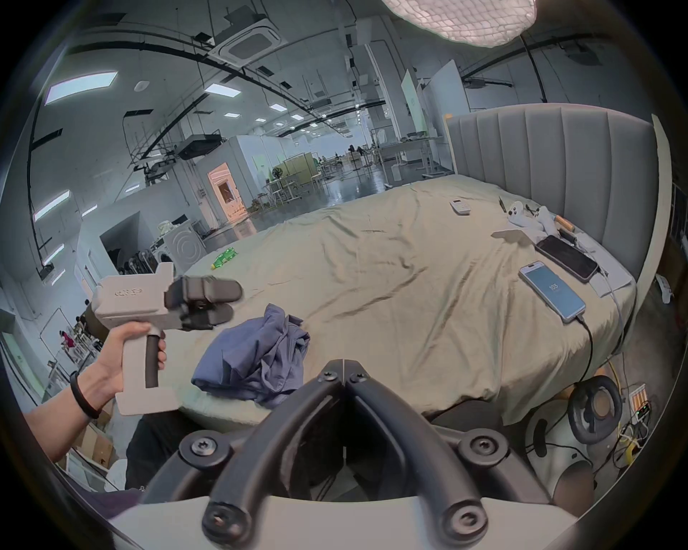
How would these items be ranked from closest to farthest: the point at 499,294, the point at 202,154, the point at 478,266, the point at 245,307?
the point at 499,294 < the point at 478,266 < the point at 245,307 < the point at 202,154

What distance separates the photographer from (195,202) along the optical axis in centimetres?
593.7

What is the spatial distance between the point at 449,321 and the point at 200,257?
3295 mm

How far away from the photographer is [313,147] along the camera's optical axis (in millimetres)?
6163

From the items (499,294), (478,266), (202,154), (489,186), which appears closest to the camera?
(499,294)

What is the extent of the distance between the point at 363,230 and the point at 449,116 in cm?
91.1

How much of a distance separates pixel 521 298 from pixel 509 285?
38 millimetres

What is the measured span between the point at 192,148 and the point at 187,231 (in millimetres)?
5066

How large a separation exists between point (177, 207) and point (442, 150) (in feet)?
27.539

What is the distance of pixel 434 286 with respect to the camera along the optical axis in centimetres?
36.8

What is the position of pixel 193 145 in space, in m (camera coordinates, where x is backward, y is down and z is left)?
(-4.556, -4.262, 4.942)

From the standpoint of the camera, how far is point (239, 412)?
10.32 inches

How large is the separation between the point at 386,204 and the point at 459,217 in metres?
0.387

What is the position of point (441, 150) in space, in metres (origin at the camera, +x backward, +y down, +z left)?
(-3.225, -2.455, -1.912)

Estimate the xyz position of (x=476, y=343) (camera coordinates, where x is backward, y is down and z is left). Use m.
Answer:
(-0.243, 0.099, -0.191)

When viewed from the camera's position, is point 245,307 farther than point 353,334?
Yes

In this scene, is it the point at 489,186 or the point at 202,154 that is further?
the point at 202,154

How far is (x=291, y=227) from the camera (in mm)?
1046

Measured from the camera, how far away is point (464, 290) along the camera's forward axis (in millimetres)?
332

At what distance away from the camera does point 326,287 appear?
47.9 centimetres

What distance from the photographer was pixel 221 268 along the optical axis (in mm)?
906

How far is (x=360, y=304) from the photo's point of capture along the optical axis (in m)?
0.395

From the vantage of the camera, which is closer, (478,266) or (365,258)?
(478,266)
